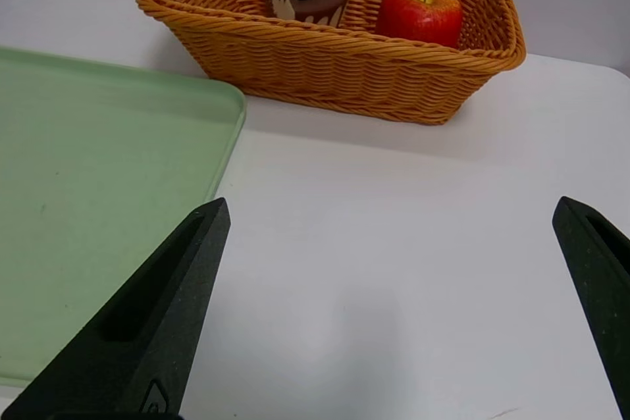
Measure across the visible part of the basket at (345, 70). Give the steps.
Real size ≈ 26.2 cm
Edge pixels: (193, 57), (524, 57)
Apparent size = 524 - 193 = 331 px
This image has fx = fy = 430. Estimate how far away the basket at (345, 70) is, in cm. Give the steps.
Depth = focal length · real size / apparent size = 430 · 26.2 / 331 = 34.0 cm
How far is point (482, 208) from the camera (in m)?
0.34
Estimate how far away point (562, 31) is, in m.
0.48
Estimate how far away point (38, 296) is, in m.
0.24
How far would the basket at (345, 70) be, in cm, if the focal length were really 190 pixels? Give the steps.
Depth = focal length · real size / apparent size = 190 · 26.2 / 331 = 15.0 cm
